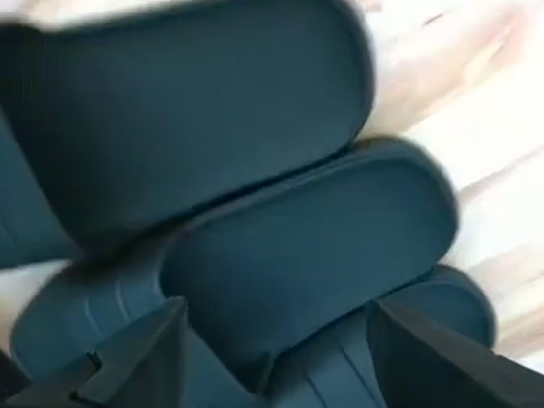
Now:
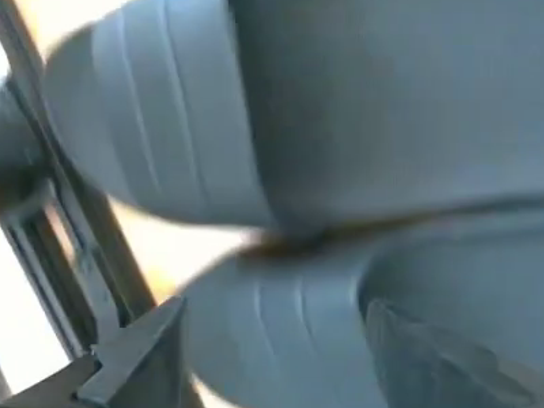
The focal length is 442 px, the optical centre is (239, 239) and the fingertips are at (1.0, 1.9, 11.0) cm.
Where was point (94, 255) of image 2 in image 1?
out of view
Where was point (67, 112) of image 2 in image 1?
out of view
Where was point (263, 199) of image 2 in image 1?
[65, 233]
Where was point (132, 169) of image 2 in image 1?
out of view
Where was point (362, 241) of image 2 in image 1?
[154, 242]
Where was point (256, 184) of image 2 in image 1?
[56, 225]
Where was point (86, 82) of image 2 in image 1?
out of view
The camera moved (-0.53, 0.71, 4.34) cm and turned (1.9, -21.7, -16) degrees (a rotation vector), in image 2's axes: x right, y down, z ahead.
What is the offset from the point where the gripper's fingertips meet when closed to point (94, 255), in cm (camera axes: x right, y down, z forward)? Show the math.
Same point in image 1: out of view, so can't triangulate
Estimated depth ≈ 24.3 cm
Right of the camera = (x - centre x) * depth / focal length = (94 - 239) * 24.3 / 442 = -8.0 cm
Down from the camera = (y - centre y) * depth / focal length = (255 - 239) * 24.3 / 442 = 0.9 cm
Offset = (right, down, depth) - fingertips = (-8.0, 0.9, 24.3) - (1.0, 1.9, 11.0) = (-9.0, -1.0, 13.3) cm
If I closed now, would that point be between the fingertips? no
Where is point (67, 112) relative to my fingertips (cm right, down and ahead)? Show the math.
Same point in image 1: out of view, so can't triangulate
Estimated depth ≈ 20.3 cm
Right of the camera = (x - centre x) * depth / focal length = (67 - 239) * 20.3 / 442 = -7.9 cm
Down from the camera = (y - centre y) * depth / focal length = (112 - 239) * 20.3 / 442 = -5.8 cm
Offset = (right, down, depth) - fingertips = (-7.9, -5.8, 20.3) - (1.0, 1.9, 11.0) = (-8.9, -7.7, 9.3) cm
If I closed now, would that point be between the fingertips? no
